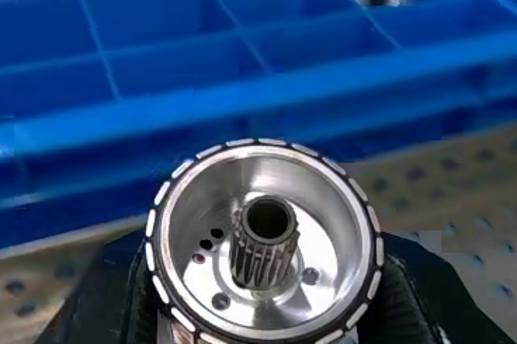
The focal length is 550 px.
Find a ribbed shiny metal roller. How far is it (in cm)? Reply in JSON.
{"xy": [264, 249], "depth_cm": 7.3}
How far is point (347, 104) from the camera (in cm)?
17.9
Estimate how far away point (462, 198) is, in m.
0.209
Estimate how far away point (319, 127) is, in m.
0.181
